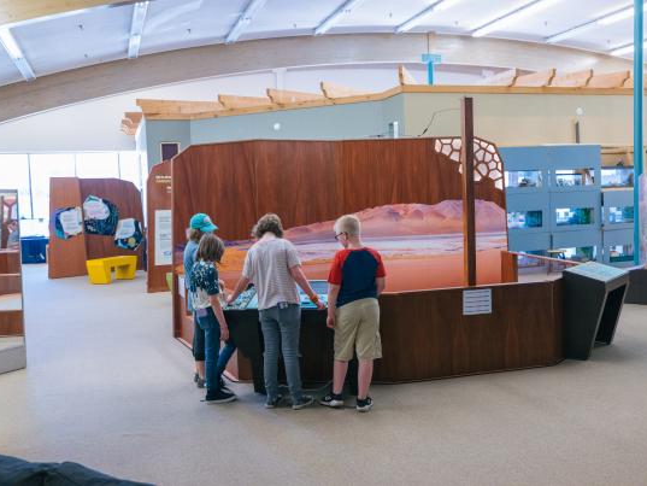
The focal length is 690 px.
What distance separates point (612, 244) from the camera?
11819mm

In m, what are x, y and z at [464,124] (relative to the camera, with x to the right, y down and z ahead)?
(1.21, -1.01, 5.93)

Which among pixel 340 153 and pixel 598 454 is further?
pixel 340 153

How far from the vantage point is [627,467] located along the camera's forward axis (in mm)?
4051

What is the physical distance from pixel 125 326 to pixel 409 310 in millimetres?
4720

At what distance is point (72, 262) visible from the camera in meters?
15.4

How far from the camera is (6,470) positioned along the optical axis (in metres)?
2.03

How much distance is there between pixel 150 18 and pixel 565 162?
878cm

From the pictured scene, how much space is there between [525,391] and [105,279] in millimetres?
10158

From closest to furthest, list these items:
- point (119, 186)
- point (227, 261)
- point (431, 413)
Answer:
point (431, 413) < point (227, 261) < point (119, 186)

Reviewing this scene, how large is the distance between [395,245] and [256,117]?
5.91 meters

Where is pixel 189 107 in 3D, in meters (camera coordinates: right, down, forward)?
(-2.80, -2.83, 14.60)

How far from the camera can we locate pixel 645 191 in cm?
912

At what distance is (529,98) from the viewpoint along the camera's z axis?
1174cm

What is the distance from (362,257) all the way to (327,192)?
110 inches

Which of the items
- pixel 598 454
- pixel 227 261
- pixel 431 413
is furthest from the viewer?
pixel 227 261

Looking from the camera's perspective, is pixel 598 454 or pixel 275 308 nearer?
pixel 598 454

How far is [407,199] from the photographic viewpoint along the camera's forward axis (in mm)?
8082

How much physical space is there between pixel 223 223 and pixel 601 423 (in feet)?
14.0

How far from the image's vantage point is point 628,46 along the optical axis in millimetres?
21145

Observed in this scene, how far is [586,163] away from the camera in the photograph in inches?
455

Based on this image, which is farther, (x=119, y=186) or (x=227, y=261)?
(x=119, y=186)

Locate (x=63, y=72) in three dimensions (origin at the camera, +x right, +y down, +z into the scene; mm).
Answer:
(-6597, -4308, 17697)
